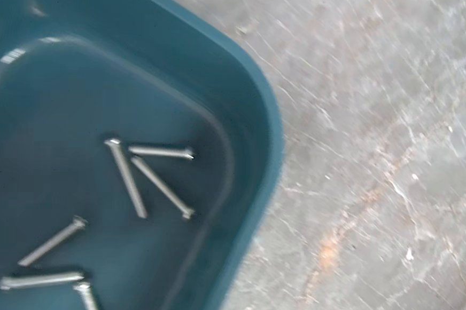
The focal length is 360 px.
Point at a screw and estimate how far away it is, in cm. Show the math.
Pixel: (111, 142)
Endpoints: (111, 137), (146, 217)
Apparent size = √((146 − 111)² + (217 − 137)²) = 87 px
True size ≈ 4.4 cm
Depth = focal length × true size ÷ apparent size = 360 × 4.4 ÷ 87 = 18.2 cm
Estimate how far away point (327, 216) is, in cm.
21.9
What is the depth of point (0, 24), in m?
0.173
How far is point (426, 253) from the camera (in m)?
0.231
